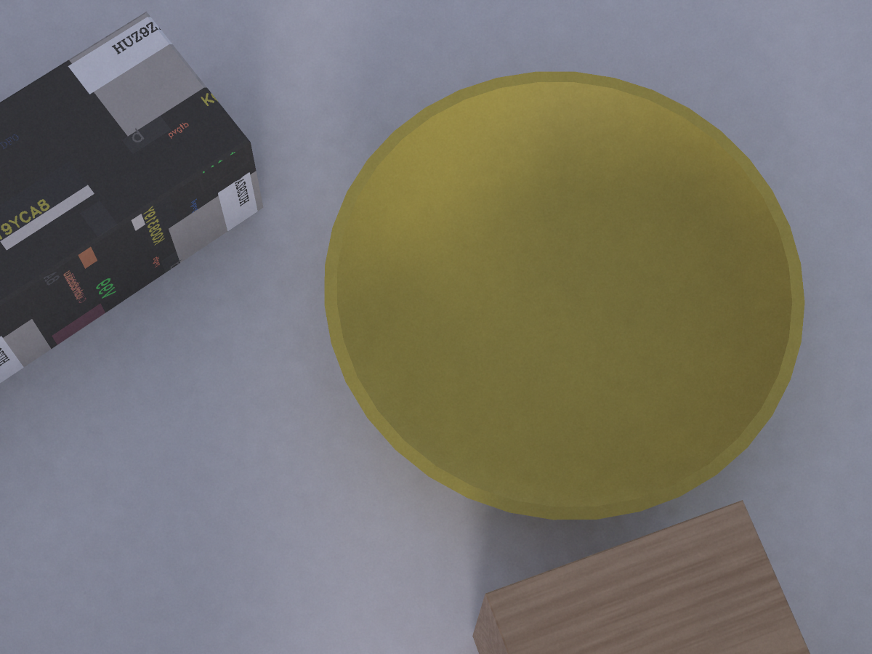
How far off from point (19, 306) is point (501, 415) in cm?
11.7

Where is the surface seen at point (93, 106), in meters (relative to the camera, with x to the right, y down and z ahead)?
(-0.081, -0.052, 0.367)

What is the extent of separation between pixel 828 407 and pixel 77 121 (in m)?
0.20

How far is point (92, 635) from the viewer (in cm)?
36.4

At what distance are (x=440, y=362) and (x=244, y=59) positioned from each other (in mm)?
101

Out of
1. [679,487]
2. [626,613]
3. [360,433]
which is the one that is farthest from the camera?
[360,433]

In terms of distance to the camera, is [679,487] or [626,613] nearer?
[626,613]

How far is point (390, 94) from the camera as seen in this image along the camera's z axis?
16.30 inches

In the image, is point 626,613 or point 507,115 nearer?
point 626,613

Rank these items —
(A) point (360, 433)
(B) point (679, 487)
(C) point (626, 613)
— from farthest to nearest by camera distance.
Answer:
(A) point (360, 433) > (B) point (679, 487) > (C) point (626, 613)

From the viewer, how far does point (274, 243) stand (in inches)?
15.70

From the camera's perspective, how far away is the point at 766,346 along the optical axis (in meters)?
0.37

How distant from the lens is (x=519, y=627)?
0.31 metres

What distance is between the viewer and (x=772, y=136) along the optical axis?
41.2 cm

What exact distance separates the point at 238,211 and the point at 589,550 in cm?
12.1

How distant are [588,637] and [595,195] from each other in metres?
0.13

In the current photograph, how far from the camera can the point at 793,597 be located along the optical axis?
0.37 metres

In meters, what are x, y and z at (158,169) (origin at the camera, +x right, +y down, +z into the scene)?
(-0.065, -0.037, 0.362)

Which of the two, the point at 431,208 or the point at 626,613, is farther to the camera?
the point at 431,208

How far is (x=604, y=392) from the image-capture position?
383mm

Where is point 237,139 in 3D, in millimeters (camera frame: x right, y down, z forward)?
(-47, -44, 365)

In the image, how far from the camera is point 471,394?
0.38 meters

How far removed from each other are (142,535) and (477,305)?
0.326 ft
